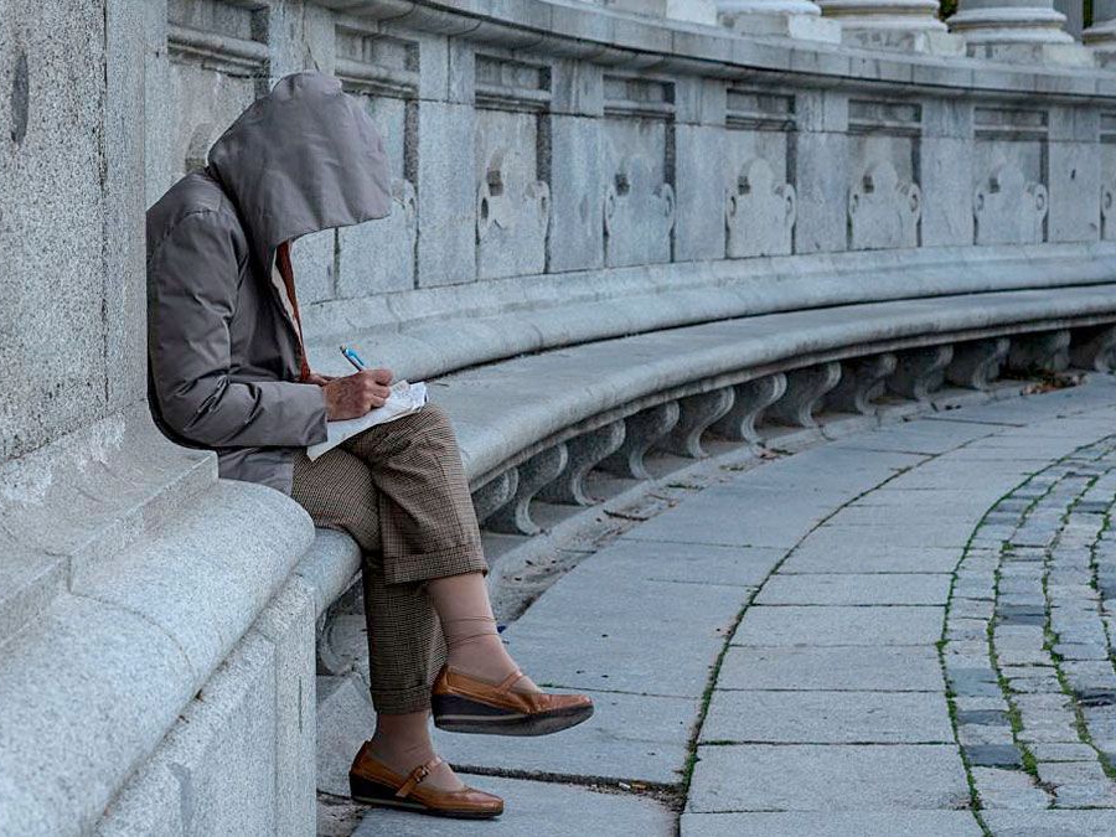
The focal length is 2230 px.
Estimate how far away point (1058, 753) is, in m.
4.39
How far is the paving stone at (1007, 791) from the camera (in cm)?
414.5
